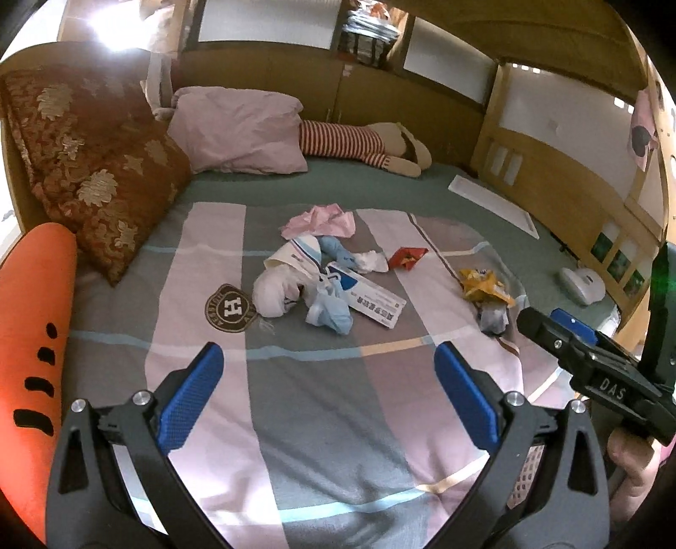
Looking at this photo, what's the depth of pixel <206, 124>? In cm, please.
66.0cm
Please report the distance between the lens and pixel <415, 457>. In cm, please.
22.4cm
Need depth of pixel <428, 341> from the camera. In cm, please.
36.6cm
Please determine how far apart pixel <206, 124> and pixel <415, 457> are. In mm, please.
935mm
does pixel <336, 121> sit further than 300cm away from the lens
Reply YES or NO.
NO
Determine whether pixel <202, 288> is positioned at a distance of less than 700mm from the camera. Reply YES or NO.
YES
